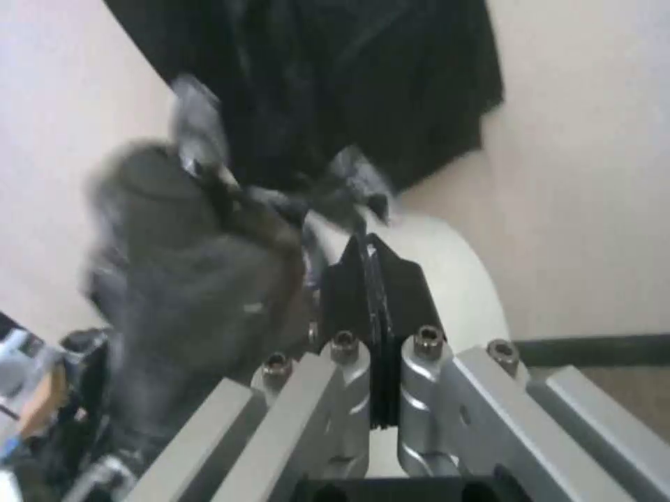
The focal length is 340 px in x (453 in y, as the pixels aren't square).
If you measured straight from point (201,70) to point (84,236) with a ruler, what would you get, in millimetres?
about 622 millimetres

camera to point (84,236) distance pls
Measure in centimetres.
about 78.3 centimetres

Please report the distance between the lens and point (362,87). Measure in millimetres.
about 331 millimetres

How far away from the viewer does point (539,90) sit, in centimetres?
about 34.4 centimetres

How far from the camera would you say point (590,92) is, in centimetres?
about 33.3 centimetres

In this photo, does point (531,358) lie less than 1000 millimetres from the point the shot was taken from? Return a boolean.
true

